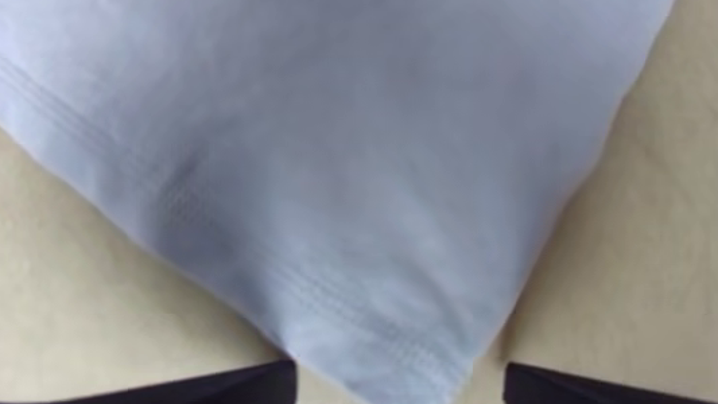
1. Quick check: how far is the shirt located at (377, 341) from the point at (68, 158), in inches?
4.1 in
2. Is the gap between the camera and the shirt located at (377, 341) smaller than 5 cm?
nope
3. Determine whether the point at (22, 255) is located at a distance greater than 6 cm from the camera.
yep
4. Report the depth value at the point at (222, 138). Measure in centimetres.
12.0 cm
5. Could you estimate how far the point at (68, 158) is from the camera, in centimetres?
11.9 cm
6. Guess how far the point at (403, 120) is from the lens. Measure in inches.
4.8 in
